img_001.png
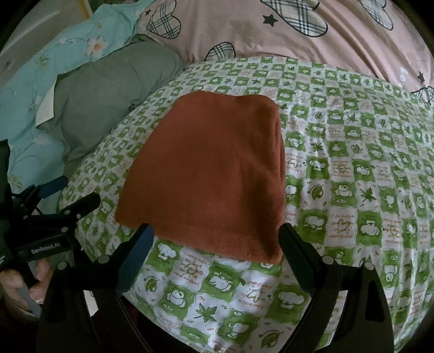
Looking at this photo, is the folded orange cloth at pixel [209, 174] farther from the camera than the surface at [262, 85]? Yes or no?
No.

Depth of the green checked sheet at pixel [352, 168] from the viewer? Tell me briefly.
Roughly 7.3 inches from the viewpoint.

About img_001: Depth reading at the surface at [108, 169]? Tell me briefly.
I'd say 13.1 inches.

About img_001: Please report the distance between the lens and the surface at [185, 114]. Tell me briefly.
The depth is 11.8 inches.

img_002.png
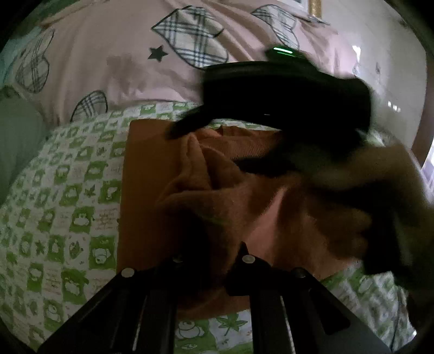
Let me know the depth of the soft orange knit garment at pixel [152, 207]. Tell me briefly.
Maybe 6.1 inches.

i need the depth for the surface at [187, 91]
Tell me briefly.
It's about 15.1 inches away.

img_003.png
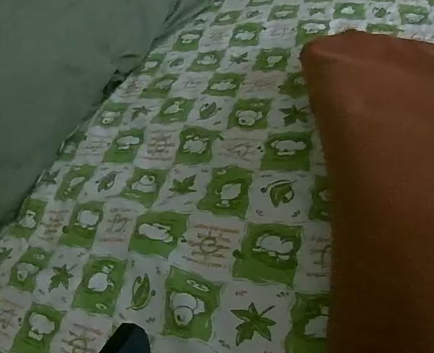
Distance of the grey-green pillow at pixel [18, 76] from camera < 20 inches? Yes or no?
Yes.

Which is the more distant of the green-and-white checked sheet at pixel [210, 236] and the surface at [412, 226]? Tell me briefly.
My answer is the green-and-white checked sheet at pixel [210, 236].

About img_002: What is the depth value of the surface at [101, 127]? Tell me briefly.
Roughly 12.1 inches.

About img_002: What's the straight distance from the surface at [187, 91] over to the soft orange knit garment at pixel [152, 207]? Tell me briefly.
It comes to 13.5 inches.

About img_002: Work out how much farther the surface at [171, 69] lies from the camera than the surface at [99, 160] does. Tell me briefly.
Close to 3.2 inches.

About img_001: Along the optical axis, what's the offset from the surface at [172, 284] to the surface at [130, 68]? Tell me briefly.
It's 10.3 inches deeper.

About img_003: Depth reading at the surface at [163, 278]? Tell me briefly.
It's about 9.4 inches away.

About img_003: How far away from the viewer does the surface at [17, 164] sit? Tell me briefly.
Looks like 13.4 inches.

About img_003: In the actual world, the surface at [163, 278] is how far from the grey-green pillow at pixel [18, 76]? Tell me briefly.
roughly 9.8 inches

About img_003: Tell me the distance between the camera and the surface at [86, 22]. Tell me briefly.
The camera is 15.3 inches from the surface at [86, 22].

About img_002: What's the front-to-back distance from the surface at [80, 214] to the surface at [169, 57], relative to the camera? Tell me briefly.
by 4.8 inches

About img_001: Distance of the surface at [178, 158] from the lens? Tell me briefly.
Close to 8.9 inches.

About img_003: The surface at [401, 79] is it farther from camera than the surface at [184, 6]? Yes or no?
No.

